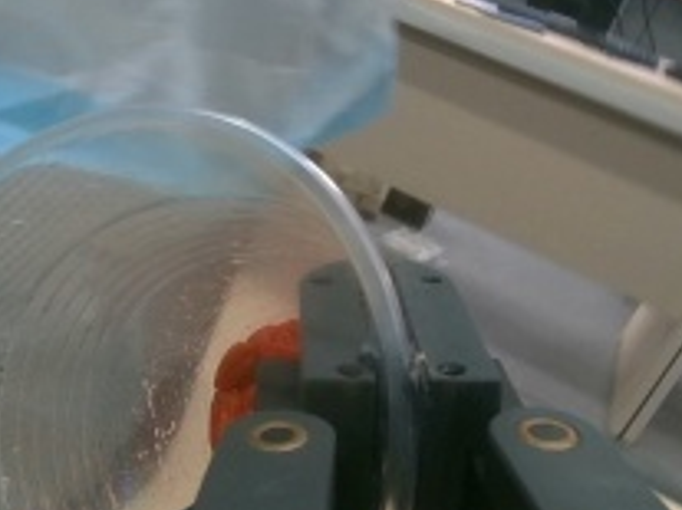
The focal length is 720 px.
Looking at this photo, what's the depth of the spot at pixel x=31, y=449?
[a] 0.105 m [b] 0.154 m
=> b
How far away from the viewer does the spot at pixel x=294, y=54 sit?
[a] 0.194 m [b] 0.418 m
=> a
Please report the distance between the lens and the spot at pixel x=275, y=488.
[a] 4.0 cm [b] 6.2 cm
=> b
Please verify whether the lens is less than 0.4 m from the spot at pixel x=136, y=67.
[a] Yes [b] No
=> a
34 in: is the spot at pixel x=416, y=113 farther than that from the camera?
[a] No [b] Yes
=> b
